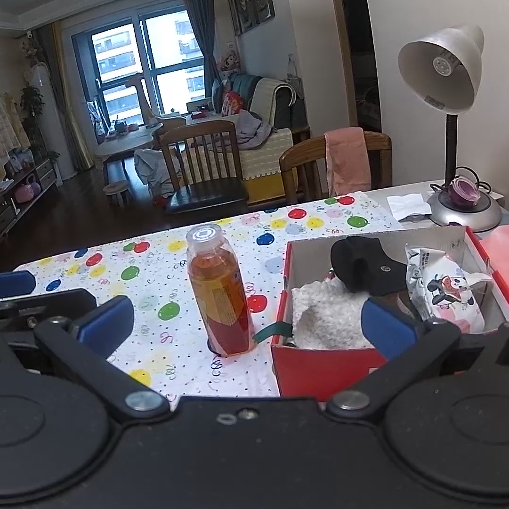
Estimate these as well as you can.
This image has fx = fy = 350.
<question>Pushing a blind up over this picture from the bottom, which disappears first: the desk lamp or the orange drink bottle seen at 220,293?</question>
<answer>the orange drink bottle</answer>
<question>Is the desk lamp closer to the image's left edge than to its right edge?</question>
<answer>no</answer>
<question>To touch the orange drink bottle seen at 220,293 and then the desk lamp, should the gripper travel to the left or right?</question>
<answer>right</answer>
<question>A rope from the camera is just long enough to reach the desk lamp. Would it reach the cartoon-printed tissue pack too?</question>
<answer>yes</answer>
